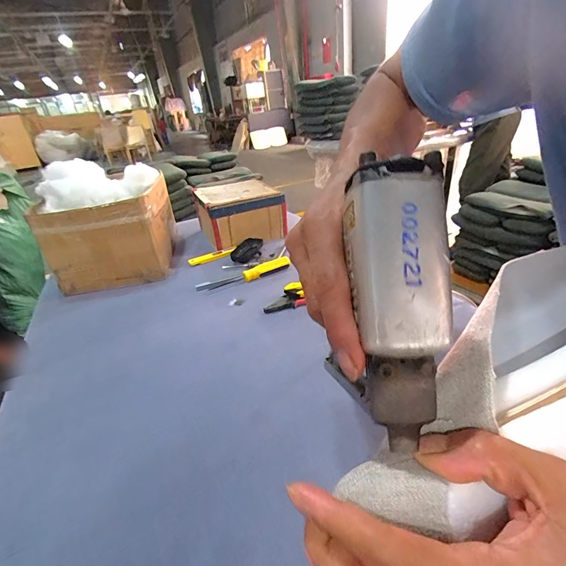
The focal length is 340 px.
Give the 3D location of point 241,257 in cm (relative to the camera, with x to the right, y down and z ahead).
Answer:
(-10.6, -6.4, 85.3)

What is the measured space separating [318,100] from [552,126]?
2.29 metres

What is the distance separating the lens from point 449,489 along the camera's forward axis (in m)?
0.15

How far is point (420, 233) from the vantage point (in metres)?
0.15

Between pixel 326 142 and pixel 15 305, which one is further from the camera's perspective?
pixel 326 142

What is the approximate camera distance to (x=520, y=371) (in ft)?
0.67

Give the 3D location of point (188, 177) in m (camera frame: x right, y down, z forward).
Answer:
(-0.643, -0.719, 2.299)

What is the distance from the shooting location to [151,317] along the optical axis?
0.65 metres

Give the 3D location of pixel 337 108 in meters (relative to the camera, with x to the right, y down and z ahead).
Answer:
(0.361, -1.156, 2.246)

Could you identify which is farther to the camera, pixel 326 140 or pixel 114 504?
pixel 326 140

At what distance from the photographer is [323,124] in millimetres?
2321

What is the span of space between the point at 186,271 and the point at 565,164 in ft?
2.37

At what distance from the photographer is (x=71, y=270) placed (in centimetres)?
76.5

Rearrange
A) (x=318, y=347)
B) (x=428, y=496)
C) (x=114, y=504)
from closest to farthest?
(x=428, y=496)
(x=114, y=504)
(x=318, y=347)

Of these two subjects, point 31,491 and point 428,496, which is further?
point 31,491

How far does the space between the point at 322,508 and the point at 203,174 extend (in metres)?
2.53

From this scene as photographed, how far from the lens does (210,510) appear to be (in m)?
0.34

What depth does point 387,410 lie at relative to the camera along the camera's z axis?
0.16 m

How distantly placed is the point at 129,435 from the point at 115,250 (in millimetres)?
459

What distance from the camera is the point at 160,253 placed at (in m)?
0.80

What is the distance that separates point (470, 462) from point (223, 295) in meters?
0.60

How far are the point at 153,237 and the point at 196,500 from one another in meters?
0.58

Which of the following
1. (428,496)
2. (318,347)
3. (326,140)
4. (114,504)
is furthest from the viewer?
(326,140)
